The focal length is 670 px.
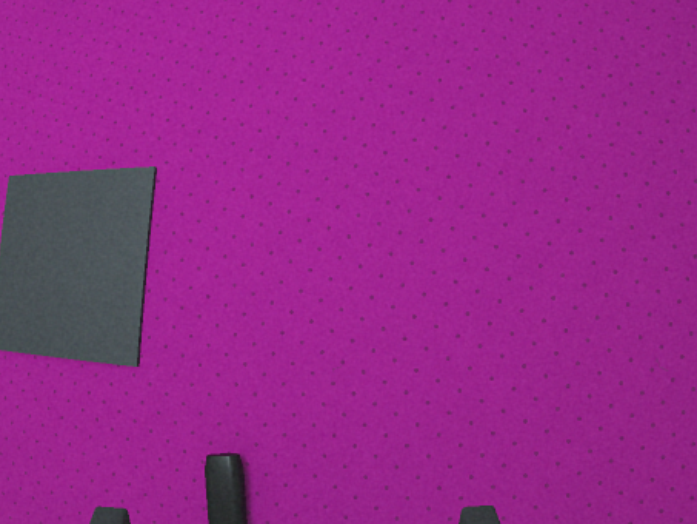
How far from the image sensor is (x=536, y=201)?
0.848ft

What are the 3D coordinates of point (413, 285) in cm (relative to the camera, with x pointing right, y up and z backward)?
(2.6, -0.9, -26.5)

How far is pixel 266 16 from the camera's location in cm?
29.9

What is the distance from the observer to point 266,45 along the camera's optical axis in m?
0.30

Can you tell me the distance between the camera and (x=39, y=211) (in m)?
0.31

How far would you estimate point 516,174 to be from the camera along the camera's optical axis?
26.2 cm

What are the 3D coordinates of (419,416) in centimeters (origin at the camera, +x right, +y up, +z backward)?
(2.9, -6.1, -25.8)

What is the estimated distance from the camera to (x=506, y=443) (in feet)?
0.81

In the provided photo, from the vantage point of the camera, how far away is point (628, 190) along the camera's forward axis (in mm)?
250

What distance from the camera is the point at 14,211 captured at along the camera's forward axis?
12.46 inches

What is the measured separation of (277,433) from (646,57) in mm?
222
